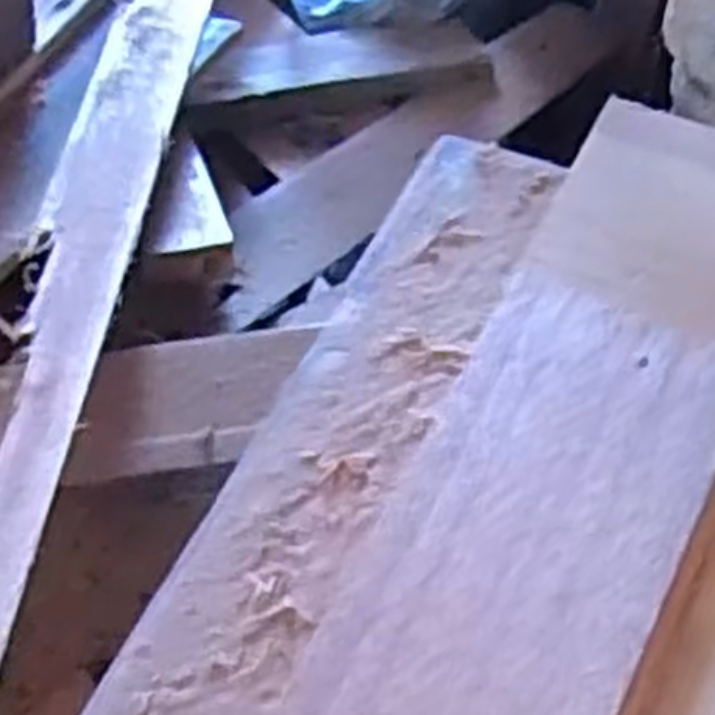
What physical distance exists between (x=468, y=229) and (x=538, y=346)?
0.10m

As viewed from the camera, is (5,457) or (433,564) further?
(5,457)

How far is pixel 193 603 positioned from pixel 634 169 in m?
0.25

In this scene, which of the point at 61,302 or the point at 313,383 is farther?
the point at 61,302

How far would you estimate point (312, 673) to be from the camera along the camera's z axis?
39.6 centimetres

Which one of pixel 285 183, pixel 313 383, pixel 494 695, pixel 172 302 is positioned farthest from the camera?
pixel 285 183

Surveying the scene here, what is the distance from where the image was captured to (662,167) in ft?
1.64

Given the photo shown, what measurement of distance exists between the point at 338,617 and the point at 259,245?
381 mm

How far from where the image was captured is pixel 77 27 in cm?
80.3

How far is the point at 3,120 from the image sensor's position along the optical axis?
720 mm

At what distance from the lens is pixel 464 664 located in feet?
1.28

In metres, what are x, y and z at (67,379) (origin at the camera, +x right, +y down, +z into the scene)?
(-0.134, 0.011, 0.576)

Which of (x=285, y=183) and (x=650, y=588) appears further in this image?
(x=285, y=183)

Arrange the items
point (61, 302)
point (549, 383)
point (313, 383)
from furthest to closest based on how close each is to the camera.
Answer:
point (61, 302), point (313, 383), point (549, 383)

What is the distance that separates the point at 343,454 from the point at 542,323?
9.4 cm

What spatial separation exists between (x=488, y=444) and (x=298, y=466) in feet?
0.27

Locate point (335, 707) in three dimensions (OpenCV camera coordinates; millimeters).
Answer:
(-7, 113, 389)

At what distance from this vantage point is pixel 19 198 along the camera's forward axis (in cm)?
68.3

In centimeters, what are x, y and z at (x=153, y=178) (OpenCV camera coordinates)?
(-11.1, -9.7, 67.9)

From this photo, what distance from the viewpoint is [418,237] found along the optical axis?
0.54 meters

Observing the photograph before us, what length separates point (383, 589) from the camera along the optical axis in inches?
16.13

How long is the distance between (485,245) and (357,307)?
6.3 centimetres

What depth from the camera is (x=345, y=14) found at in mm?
930
